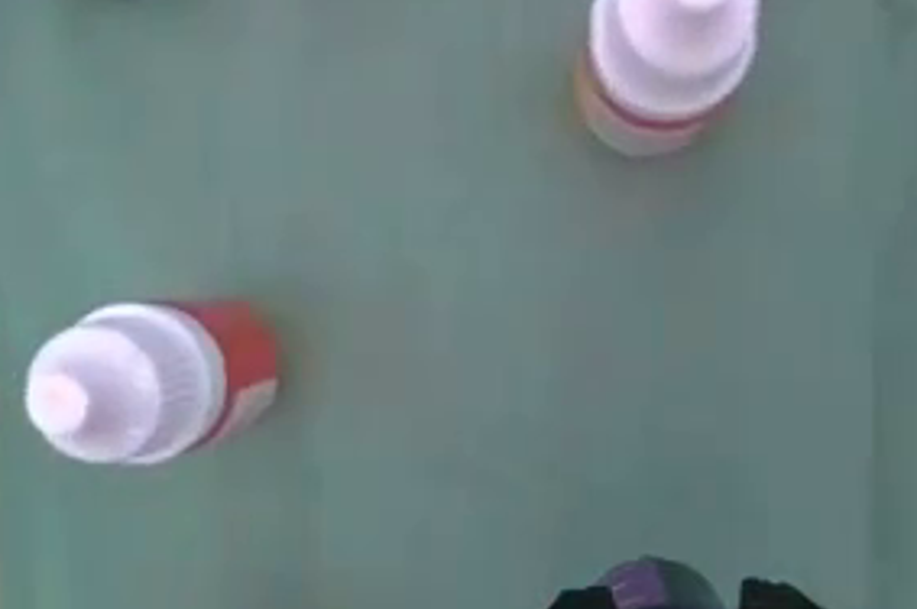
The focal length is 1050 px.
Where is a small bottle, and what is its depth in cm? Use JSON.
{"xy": [153, 380], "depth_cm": 11.1}
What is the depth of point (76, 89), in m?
0.146
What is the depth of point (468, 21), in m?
0.147
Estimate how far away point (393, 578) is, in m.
0.156
